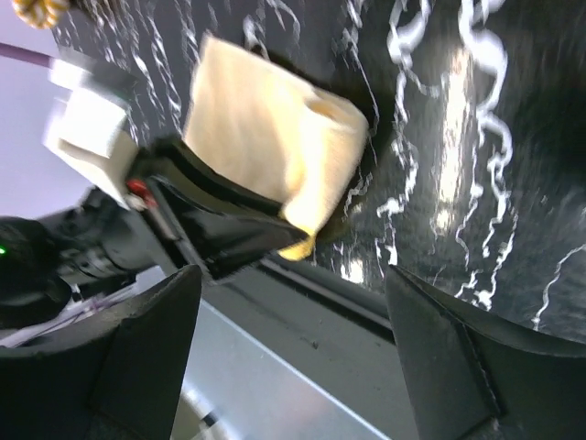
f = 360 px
Q1. When you look at this picture and think about how far things are from the camera, which would you say is nearer, point 117,60 or point 437,388? Tell me briefly.
A1. Going with point 437,388.

Q2. camera to point 305,84 distance pls
Tell me briefly.
A2. Point 305,84 sits about 25.5 cm away.

Q3. From where this photo was taken, how far away is point 161,240? Tell me briefly.
A3. About 23.8 cm from the camera.

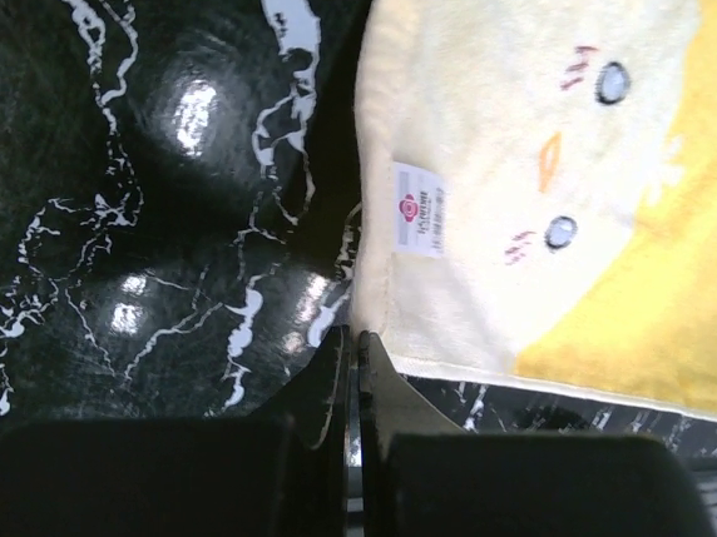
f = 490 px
Q4. When you look at this picture and think about how far things are from the camera, which would you say is nearer, point 667,278 or point 231,269? Tell me briefly.
A4. Going with point 231,269.

Q5. camera to point 295,200 distance pls
Tell me briefly.
A5. Point 295,200 sits about 17.6 cm away.

Q6. From where this photo was taken, how far away is point 608,486? Tell me briefly.
A6. About 3.1 cm from the camera.

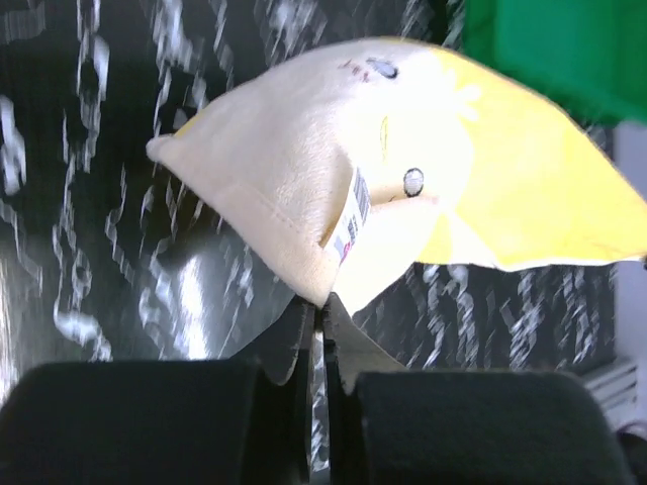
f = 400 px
Q7. When you look at this picture and think about how far things are from the camera, which would you say is nearer, point 496,375 or point 406,38? Tell me briefly.
A7. Going with point 496,375.

Q8. camera to point 72,55 distance pls
Tell me briefly.
A8. Point 72,55 sits about 26.8 cm away.

Q9. From where this photo was taken, how far away is point 230,301? Tell me briefly.
A9. About 33.3 cm from the camera.

